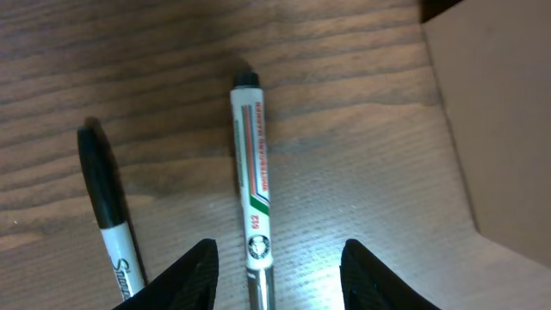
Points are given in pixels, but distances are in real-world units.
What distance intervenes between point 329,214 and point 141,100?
0.121 metres

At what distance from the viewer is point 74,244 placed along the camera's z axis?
5.89 inches

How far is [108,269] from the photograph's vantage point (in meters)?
0.153

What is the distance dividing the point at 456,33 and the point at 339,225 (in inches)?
4.59

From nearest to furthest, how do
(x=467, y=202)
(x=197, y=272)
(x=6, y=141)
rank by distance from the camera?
1. (x=197, y=272)
2. (x=6, y=141)
3. (x=467, y=202)

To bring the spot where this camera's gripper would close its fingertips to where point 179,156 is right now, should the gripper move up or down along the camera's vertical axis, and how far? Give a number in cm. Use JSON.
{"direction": "up", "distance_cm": 3.3}

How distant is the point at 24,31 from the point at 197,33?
0.084 metres

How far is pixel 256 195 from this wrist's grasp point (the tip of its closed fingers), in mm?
49

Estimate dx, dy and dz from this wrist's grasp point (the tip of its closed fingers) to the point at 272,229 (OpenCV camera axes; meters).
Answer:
(-0.002, 0.009, 0.066)

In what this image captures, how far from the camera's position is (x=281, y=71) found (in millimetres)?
153

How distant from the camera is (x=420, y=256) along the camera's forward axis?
0.567 feet

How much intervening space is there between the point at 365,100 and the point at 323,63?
0.032 m

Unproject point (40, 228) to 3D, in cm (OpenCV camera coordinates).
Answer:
(-12.6, 3.9, 14.7)

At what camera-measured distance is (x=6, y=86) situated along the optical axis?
0.138 metres

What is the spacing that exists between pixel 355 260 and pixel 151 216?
117 mm

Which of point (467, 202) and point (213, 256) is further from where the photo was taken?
point (467, 202)

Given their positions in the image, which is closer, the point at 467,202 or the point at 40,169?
the point at 40,169

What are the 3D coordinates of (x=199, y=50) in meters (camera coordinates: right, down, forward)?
(-0.041, -0.055, 0.147)

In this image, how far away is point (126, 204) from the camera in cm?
15.0

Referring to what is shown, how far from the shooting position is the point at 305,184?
16.0 cm

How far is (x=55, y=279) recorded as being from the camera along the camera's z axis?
15.0 centimetres

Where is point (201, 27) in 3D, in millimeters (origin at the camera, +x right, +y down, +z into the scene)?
(-40, -67, 146)

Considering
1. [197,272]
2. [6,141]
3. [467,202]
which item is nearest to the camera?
[197,272]

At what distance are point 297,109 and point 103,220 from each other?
0.115 m

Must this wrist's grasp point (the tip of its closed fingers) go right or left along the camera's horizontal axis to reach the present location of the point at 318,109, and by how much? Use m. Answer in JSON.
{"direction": "right", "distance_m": 0.024}

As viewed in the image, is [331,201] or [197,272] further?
[331,201]

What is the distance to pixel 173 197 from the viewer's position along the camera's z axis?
153 mm
